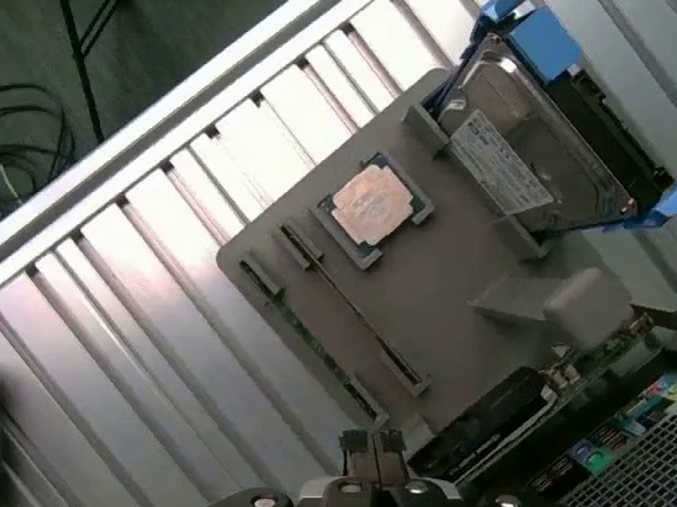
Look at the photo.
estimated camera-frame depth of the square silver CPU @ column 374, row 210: 0.349 meters.
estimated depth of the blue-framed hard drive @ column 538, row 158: 0.251 meters.
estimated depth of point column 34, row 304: 0.370 meters.
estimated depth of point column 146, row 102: 1.187 meters.
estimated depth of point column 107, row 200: 0.371 meters.
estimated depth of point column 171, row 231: 0.372 meters.
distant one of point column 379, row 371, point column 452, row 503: Point column 379, row 371.
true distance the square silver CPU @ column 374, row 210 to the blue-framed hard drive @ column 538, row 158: 0.122 meters.
